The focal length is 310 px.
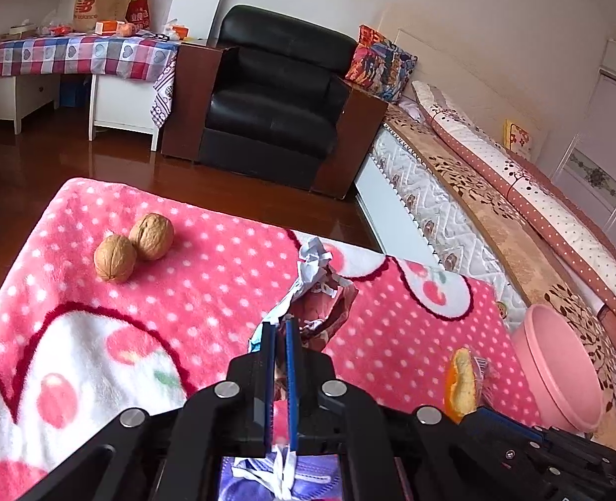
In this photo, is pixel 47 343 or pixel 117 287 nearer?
pixel 47 343

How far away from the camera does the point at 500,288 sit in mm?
600

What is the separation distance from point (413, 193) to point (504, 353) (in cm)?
78.7

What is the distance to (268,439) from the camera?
65 millimetres

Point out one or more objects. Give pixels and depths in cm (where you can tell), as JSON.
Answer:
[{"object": "quilted white mattress", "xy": [442, 207], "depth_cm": 84.4}, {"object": "pink plastic bin", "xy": [559, 366]}]

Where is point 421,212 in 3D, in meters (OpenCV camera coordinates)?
(0.371, -0.121, 0.948)

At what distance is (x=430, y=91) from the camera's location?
4.590 feet

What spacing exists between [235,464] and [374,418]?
0.336 ft

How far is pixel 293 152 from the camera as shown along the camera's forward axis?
1271mm

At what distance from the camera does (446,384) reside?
0.239 metres

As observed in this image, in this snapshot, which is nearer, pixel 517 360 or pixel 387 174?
pixel 517 360

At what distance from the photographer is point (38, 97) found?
1.035 meters

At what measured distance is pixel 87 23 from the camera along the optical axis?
2.985ft

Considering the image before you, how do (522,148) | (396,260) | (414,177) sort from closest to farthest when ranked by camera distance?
1. (396,260)
2. (414,177)
3. (522,148)

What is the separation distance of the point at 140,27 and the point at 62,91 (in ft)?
2.079

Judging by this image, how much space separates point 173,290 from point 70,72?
1.404 m

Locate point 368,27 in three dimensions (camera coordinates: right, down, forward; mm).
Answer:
(400, -1331, 1454)

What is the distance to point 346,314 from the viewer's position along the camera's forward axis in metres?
0.143
